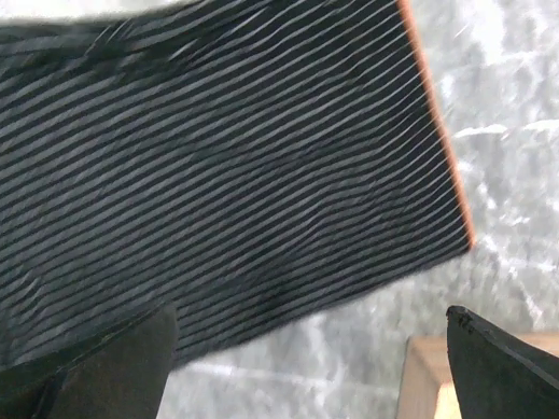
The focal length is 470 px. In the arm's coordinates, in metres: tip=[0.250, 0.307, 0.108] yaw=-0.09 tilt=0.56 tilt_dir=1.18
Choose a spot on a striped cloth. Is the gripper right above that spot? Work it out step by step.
Striped cloth: at (185, 156)
Spot straight below the gripper: (281, 229)
Gap right in the picture ≈ -0.044 m
Gap up in the picture ≈ 0.038 m
Picture right, in the arm's axes = (cos(yaw), sin(yaw)) = (cos(-0.09), sin(-0.09)) = (0.996, -0.090)
Picture up, in the arm's axes = (-sin(yaw), cos(yaw)) = (0.090, 0.996)
Move = gap right × picture right + gap up × picture up = -0.044 × (0.996, -0.090) + 0.038 × (0.090, 0.996) = (-0.040, 0.042) m
Goal = tip + move = (0.250, 0.307) + (-0.040, 0.042) = (0.210, 0.349) m
Distance to move = √((-0.040)² + 0.042²) = 0.058 m
Lined up (within 0.02 m)? 0.058 ≥ 0.02, so no
